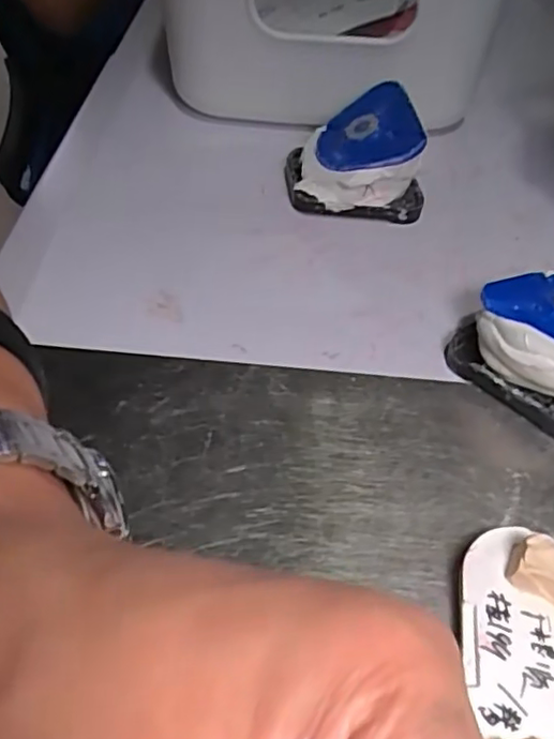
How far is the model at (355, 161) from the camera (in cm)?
34.2
